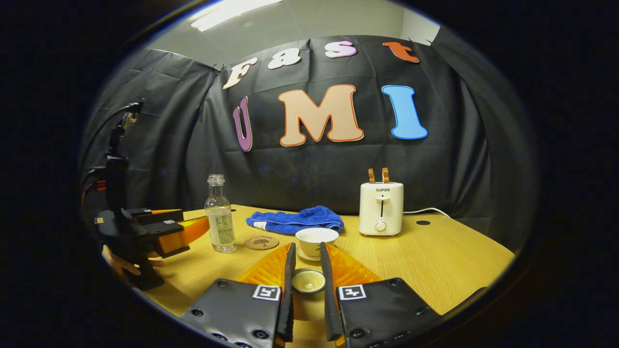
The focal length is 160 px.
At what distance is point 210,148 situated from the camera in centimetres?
85.8

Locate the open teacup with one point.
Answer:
[316,240]

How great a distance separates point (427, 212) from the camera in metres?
0.512

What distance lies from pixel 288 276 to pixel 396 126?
0.666 metres

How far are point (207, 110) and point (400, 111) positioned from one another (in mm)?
1228

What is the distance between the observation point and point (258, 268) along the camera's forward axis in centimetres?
8.8

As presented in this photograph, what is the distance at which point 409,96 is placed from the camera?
48.7 centimetres

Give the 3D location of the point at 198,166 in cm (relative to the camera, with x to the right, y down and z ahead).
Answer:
(-72.0, -8.4, 80.3)

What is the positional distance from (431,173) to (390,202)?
0.330 metres

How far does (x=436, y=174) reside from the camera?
47.6 cm

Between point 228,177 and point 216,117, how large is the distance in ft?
1.697

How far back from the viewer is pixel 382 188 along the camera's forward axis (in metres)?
0.370

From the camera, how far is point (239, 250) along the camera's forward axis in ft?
1.012

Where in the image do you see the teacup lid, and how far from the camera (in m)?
(308,281), 0.095 m

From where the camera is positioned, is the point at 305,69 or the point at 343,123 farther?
the point at 305,69

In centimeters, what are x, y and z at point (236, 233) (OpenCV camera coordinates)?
(-23.5, 20.0, 42.4)

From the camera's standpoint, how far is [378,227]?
361 millimetres

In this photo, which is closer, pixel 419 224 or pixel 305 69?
pixel 419 224

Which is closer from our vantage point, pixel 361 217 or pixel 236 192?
pixel 361 217
